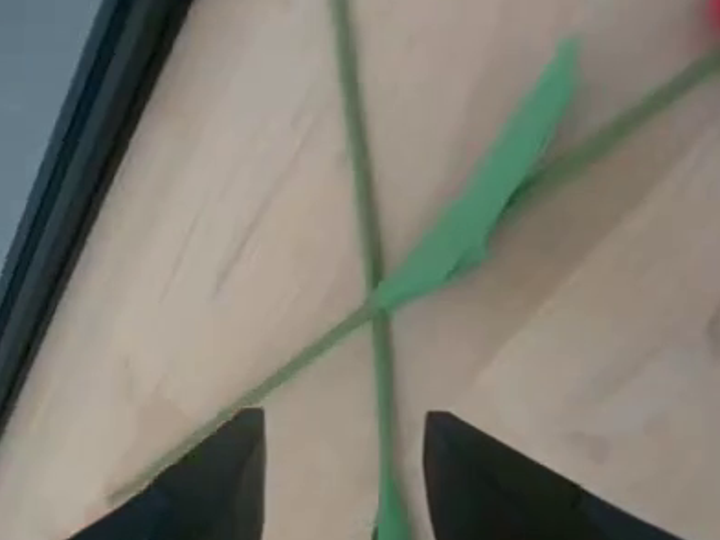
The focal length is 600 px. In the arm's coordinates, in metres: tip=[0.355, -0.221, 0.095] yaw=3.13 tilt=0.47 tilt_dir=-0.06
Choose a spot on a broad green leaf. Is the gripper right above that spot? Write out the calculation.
Broad green leaf: pixel (447, 254)
Spot straight below the gripper: (467, 294)
Error right in the image ≈ -0.007 m
Error up in the image ≈ 0.013 m
Image right, in the arm's axes = (cos(yaw), sin(yaw)) = (cos(3.13), sin(3.13)) = (-1.000, 0.012)
Image up, in the arm's axes = (-sin(yaw), cos(yaw)) = (-0.012, -1.000)
Move = error right × image right + error up × image up = -0.007 × (-1.000, 0.012) + 0.013 × (-0.012, -1.000) = (0.007, -0.013) m
Target = tip + move = (0.355, -0.221) + (0.007, -0.013) = (0.362, -0.234) m
Length of the move = √(0.007² + (-0.013)²) = 0.015 m
Lined up (within 0.02 m)? 0.015 < 0.02, so yes
